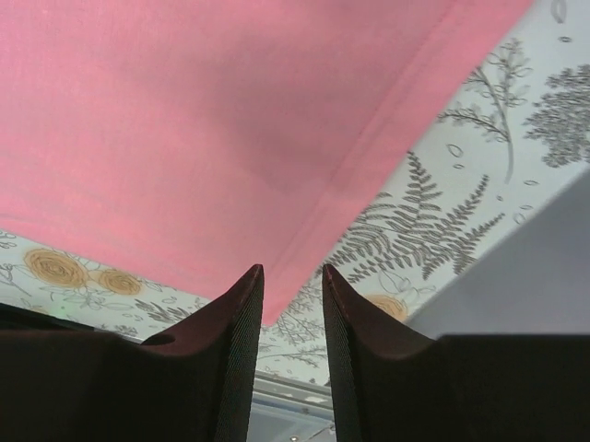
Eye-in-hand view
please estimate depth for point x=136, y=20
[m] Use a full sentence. The distance from the camera to point x=136, y=20 is 0.13 m.
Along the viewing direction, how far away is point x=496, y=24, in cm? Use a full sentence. From the lens, point x=496, y=24 is about 13 cm away.
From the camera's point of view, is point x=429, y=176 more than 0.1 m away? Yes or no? Yes
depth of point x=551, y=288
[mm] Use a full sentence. Point x=551, y=288 appears at a camera distance of 221 mm.
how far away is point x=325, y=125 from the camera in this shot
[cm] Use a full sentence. Along the camera's viewing axis, point x=325, y=125 is 16 cm out.
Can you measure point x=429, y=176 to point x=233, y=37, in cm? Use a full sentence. The estimated distance from point x=233, y=37 to point x=429, y=176 is 11 cm.
